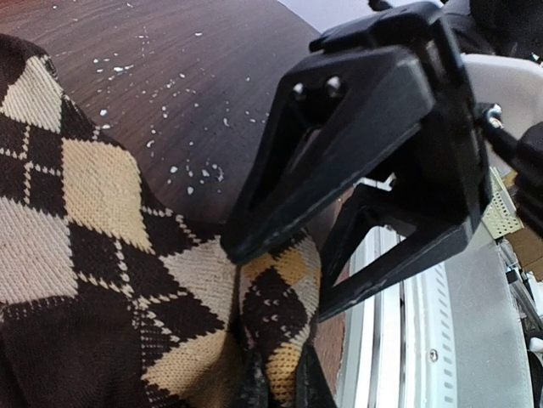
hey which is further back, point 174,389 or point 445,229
Between point 445,229 and point 174,389, the one that lies farther from the camera is point 445,229.
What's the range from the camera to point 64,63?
Point 64,63 sits 11.3 centimetres from the camera.
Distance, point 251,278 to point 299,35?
The distance separating point 251,278 and point 299,35 is roughly 40.9 centimetres.
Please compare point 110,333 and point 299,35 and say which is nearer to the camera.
In the comparison between point 110,333 and point 299,35, the closer to the camera is point 110,333.
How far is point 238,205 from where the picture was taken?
The camera sees point 238,205 at a depth of 10.1 centimetres.
